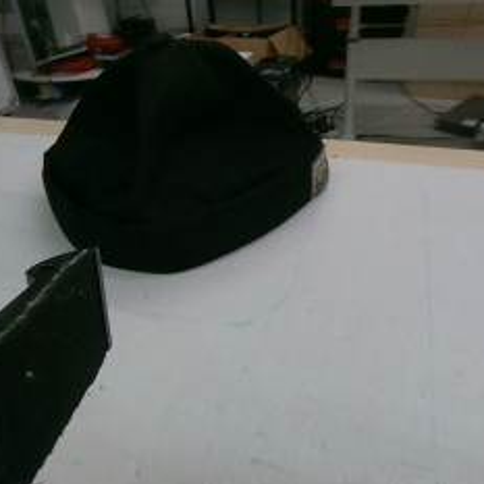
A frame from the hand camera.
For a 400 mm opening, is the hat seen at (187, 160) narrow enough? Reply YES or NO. YES
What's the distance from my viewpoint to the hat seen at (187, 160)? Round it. 27 cm
